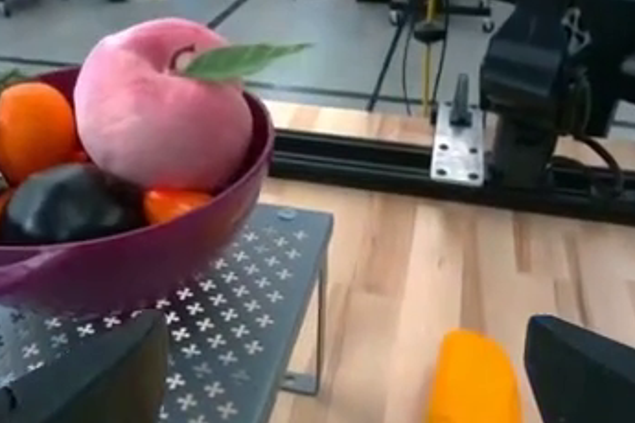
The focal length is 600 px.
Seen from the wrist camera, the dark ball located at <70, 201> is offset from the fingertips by ninety-two millimetres left.
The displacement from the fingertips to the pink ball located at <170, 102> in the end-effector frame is fifty-seven millimetres left, twenty-five millimetres up and one hundred thirty millimetres forward.
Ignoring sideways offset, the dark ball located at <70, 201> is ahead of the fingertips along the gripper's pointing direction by one hundred twelve millimetres.
